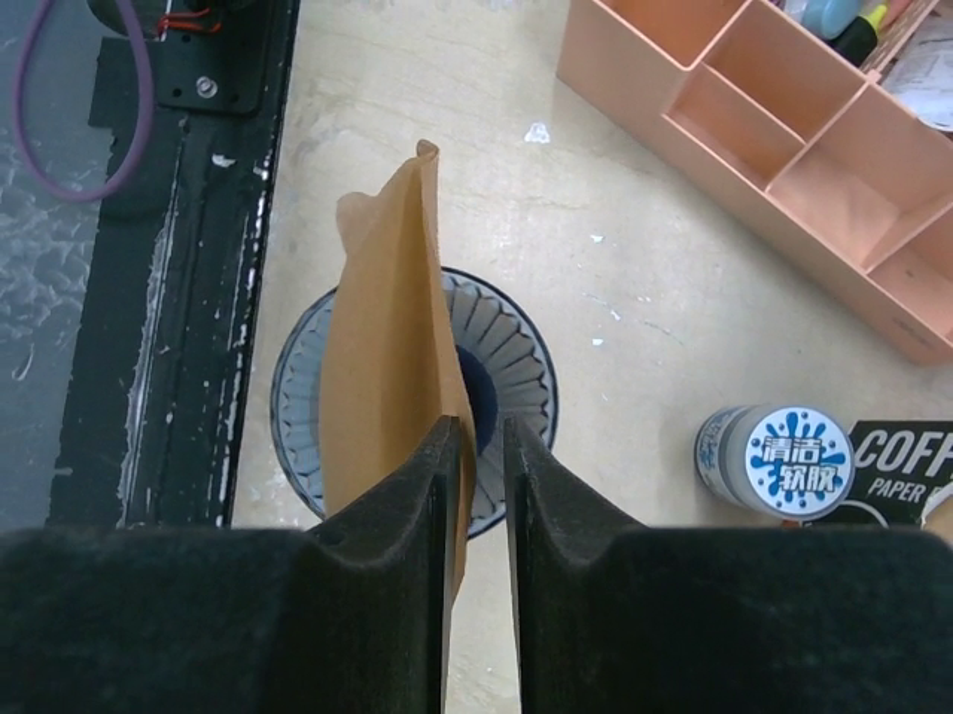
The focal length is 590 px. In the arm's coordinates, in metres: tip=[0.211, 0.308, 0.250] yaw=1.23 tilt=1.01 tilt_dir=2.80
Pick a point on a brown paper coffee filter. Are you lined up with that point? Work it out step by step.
Brown paper coffee filter: pixel (392, 378)
Where the gripper would land if lowered vertically: (481, 429)
Offset right in the image ≈ -0.024 m
Offset up in the image ≈ 0.013 m
Image right, in the arm's axes = (cos(yaw), sin(yaw)) = (cos(1.23), sin(1.23)) = (0.334, 0.942)
Image up, in the arm's axes = (-sin(yaw), cos(yaw)) = (-0.942, 0.334)
Move = offset right × image right + offset up × image up = -0.024 × (0.334, 0.942) + 0.013 × (-0.942, 0.334) = (-0.020, -0.018) m
Target = tip + move = (0.211, 0.308) + (-0.020, -0.018) = (0.191, 0.290) m
Distance to move = √((-0.020)² + (-0.018)²) = 0.027 m
Lined up (within 0.02 m)? 0.027 ≥ 0.02, so no
